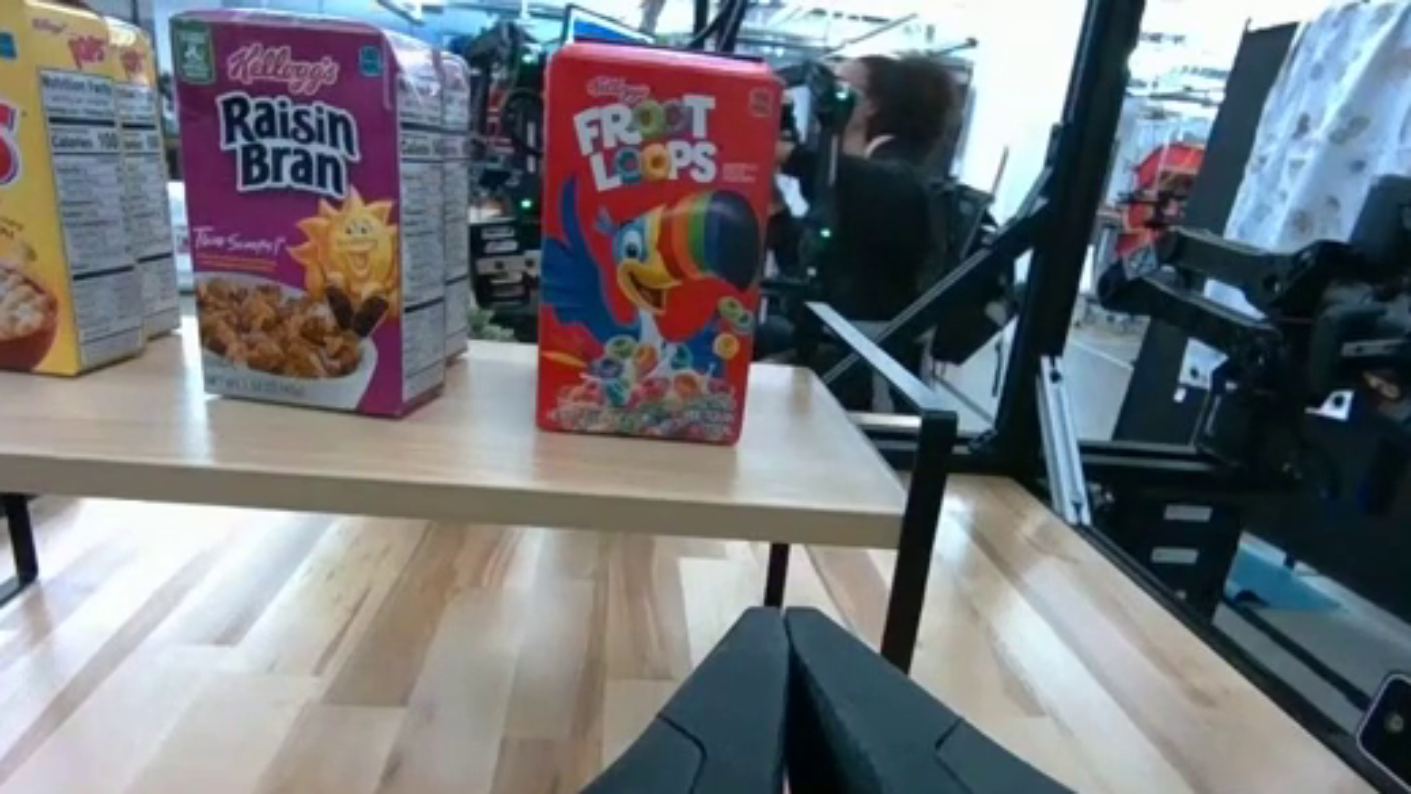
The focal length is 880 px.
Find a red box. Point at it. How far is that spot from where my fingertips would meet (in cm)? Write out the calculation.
Where the fingertips would meet: pixel (792, 651), depth ≈ 11.0 cm
Red box: pixel (659, 161), depth ≈ 27.7 cm
Forward = object depth − fingertip depth = 27.7 − 11.0 = 16.7 cm
Right of the fingertips ≈ -2.6 cm
Down from the fingertips ≈ -12.5 cm
Distance = √(forward² + right² + down²) = √(16.7² + (-2.6)² + (-12.5)²) = 21.0 cm
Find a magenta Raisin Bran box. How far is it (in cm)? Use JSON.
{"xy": [308, 91], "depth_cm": 26.0}
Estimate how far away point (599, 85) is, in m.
0.27
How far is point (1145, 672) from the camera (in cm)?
49.9
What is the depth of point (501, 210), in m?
0.54
